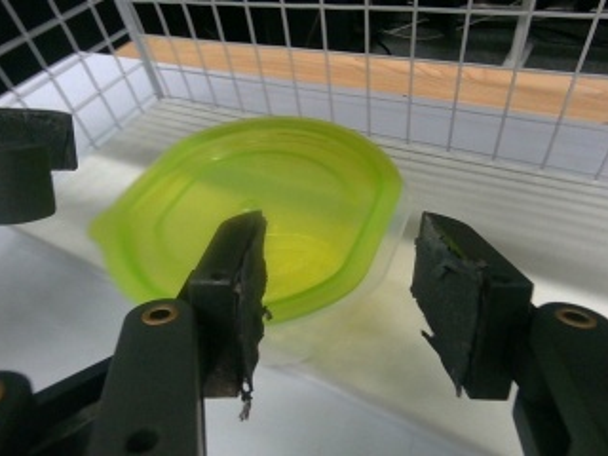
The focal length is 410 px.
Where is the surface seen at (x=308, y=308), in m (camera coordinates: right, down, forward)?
(0.001, 0.024, 0.121)

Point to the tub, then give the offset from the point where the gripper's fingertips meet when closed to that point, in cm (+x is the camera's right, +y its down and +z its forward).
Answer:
[278,200], offset (-1.8, -1.7, 5.1)

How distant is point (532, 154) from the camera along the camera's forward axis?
0.238 meters

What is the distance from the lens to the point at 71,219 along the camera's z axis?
253 mm

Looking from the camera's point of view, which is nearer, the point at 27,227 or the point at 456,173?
the point at 456,173

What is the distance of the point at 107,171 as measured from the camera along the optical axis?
282 mm

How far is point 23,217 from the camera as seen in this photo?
0.401ft

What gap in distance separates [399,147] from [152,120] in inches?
7.55

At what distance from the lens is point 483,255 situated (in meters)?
0.082

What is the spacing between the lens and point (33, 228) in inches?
9.90

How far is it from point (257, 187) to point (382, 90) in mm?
238

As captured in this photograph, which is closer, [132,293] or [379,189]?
[132,293]

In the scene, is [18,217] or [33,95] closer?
[18,217]

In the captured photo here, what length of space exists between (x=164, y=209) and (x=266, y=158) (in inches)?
1.82

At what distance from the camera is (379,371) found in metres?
0.165

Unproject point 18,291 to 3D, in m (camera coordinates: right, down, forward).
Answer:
(-0.167, 0.037, 0.238)

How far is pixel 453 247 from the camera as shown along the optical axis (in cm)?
8.7

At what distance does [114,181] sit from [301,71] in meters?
0.210
